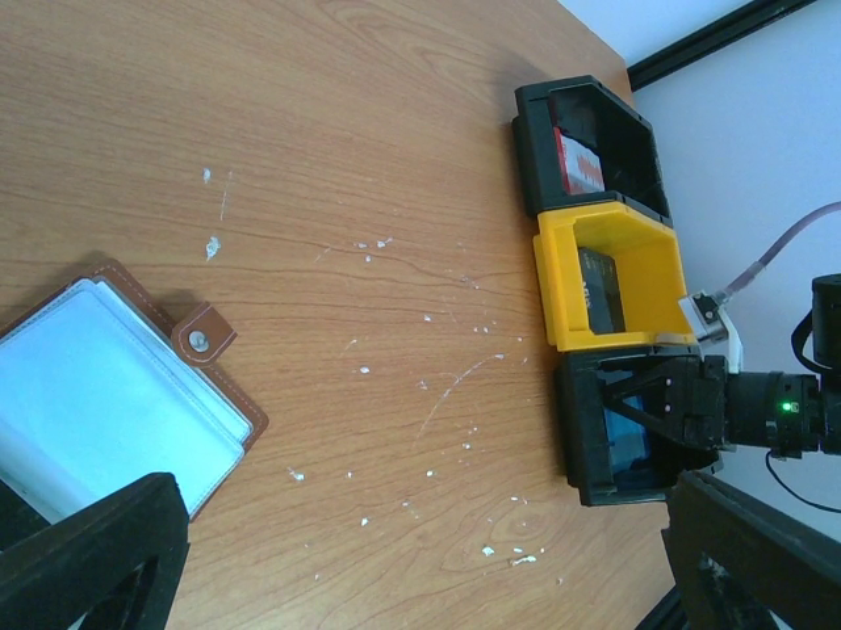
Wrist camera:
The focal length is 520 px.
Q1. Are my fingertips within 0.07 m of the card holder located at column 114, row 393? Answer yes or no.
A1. No

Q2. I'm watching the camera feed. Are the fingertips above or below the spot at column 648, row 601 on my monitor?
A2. Above

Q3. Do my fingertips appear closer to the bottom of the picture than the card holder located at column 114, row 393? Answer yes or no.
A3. Yes

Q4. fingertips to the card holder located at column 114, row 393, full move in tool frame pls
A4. Left by 0.120 m / down by 0.039 m / forward by 0.095 m

